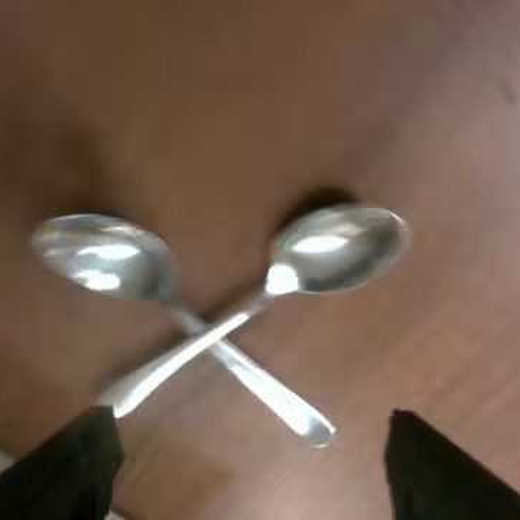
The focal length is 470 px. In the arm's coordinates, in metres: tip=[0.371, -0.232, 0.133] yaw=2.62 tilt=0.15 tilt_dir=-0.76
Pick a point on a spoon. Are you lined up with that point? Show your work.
Spoon: pixel (88, 244)
Spot straight below the gripper: (290, 220)
Gap right in the image ≈ -0.096 m
Gap up in the image ≈ -0.013 m
Image right, in the arm's axes = (cos(yaw), sin(yaw)) = (cos(2.62), sin(2.62)) = (-0.867, 0.498)
Image up, in the arm's axes = (-sin(yaw), cos(yaw)) = (-0.498, -0.867)
Move = gap right × image right + gap up × image up = -0.096 × (-0.867, 0.498) + (-0.013) × (-0.498, -0.867) = (0.090, -0.037) m
Target = tip + move = (0.371, -0.232) + (0.090, -0.037) = (0.461, -0.269) m
Length of the move = √(0.090² + (-0.037)²) = 0.097 m
Lined up (within 0.02 m)? 0.097 ≥ 0.02, so no
